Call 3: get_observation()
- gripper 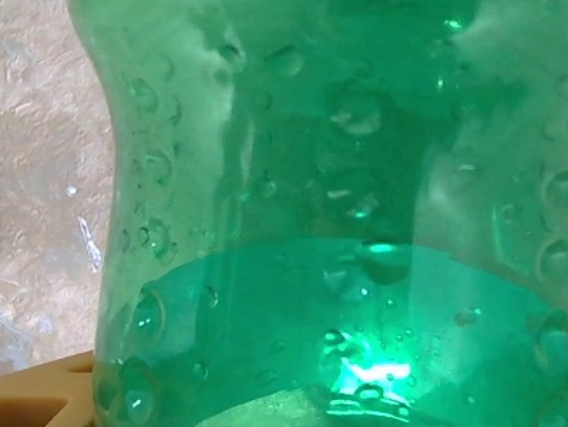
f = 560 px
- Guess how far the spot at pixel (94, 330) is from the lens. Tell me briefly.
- The depth is 0.134 m.
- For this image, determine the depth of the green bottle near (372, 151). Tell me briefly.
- 0.059 m, roughly.
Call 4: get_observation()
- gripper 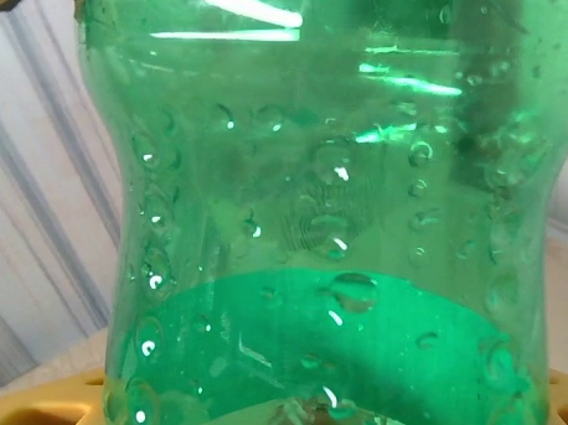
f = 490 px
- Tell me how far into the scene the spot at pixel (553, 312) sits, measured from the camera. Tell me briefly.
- 0.525 m or so.
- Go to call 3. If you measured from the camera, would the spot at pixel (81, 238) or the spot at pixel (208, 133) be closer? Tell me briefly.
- The spot at pixel (208, 133) is the nearer one.
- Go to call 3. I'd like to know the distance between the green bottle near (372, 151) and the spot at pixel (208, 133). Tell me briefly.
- About 0.018 m.
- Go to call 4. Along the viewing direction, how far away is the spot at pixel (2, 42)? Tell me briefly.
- About 0.565 m from the camera.
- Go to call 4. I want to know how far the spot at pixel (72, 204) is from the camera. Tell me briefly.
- Maybe 0.673 m.
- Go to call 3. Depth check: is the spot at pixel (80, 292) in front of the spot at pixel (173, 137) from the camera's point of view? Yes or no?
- No.
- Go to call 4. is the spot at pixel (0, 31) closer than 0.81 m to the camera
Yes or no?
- Yes.
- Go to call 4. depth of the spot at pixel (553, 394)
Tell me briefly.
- Close to 0.072 m.
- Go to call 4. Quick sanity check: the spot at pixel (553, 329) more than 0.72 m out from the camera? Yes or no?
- No.
